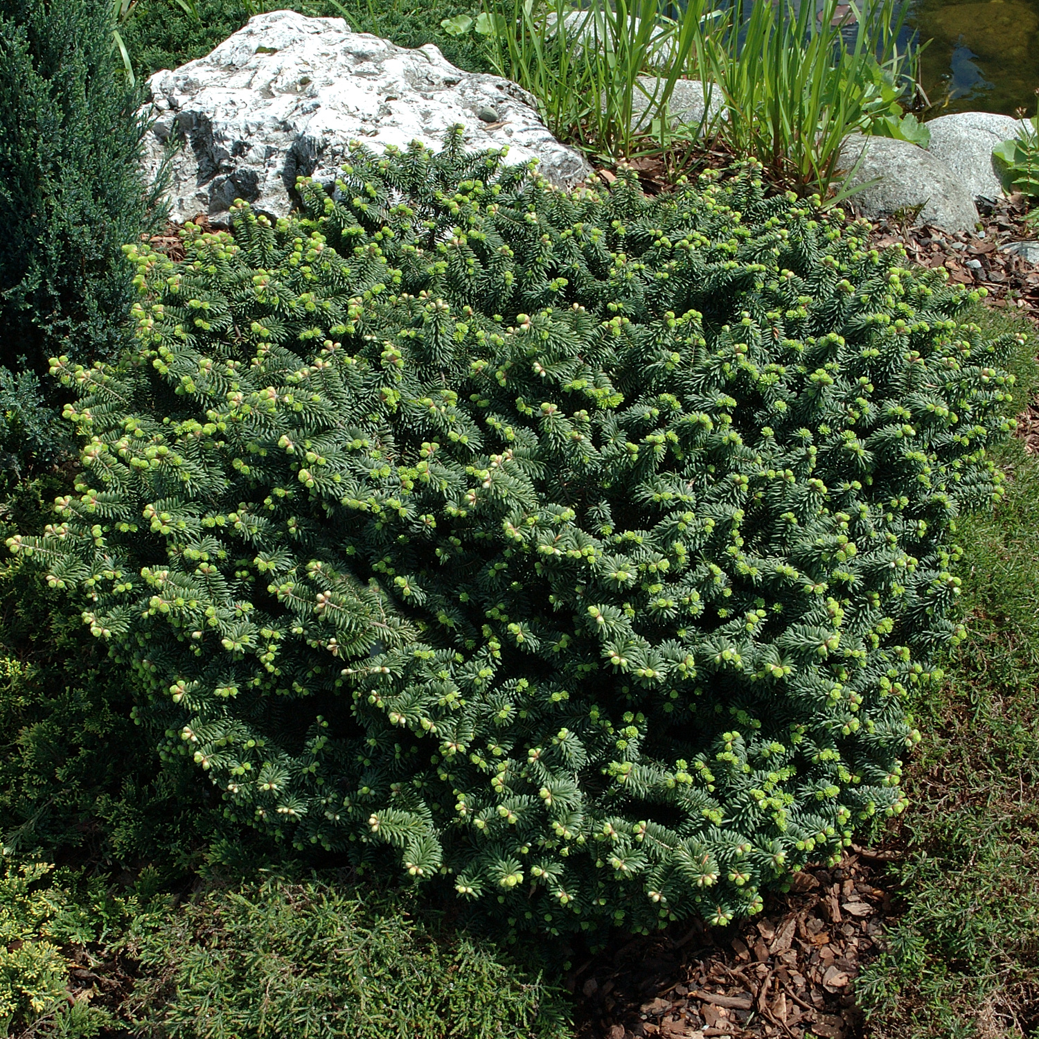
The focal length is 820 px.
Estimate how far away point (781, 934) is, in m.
3.160
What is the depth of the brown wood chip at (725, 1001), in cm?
305.3
